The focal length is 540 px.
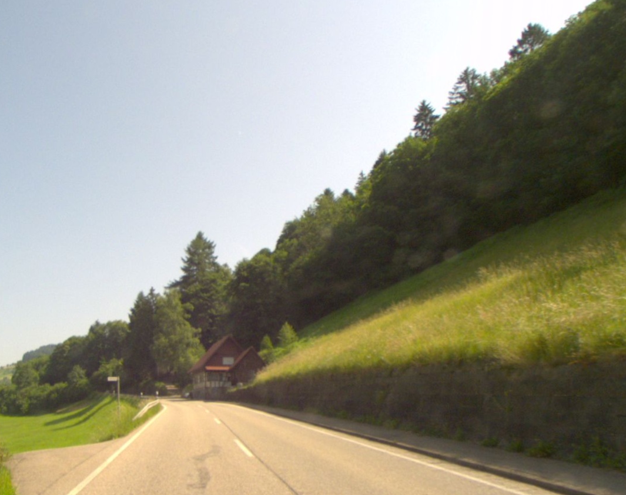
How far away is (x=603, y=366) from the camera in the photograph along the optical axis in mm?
10167

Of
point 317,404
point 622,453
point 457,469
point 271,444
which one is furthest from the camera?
point 317,404

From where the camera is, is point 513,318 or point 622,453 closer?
point 622,453

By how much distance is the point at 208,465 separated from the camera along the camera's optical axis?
33.9 feet

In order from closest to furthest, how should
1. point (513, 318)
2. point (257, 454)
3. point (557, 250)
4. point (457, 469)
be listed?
point (457, 469), point (257, 454), point (513, 318), point (557, 250)

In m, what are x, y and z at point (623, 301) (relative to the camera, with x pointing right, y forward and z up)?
(5.63, 11.78, -1.18)

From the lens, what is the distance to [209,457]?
1172 cm

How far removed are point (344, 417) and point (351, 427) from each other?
3.59 m

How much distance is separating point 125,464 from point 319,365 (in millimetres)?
19018

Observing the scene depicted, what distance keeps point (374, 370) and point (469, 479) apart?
11.5 metres

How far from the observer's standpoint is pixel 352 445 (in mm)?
14445

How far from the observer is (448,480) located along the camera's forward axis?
931 centimetres

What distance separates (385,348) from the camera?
70.1 ft

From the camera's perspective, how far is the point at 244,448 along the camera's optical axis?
13514mm

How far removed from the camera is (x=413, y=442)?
14318mm

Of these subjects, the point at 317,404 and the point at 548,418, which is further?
the point at 317,404

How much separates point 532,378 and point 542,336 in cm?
86

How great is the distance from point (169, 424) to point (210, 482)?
15206mm

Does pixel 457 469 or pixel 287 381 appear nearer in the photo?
pixel 457 469

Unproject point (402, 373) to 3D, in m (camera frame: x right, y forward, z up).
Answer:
(2.83, 18.22, -4.11)

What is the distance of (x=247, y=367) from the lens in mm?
62896

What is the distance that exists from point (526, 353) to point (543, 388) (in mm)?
1059

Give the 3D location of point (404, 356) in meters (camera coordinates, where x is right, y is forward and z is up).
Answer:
(2.80, 17.98, -3.49)
